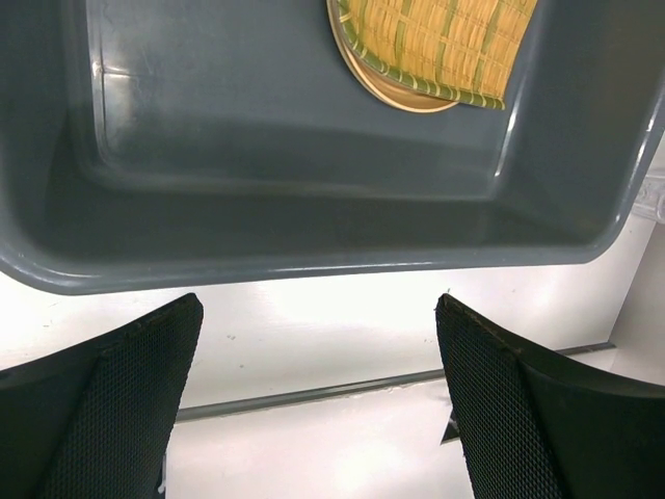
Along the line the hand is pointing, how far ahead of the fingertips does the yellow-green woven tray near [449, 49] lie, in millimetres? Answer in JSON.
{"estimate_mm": 303}
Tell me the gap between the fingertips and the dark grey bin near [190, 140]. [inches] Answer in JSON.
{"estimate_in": 9.9}
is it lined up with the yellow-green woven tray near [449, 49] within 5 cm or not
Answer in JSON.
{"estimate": false}
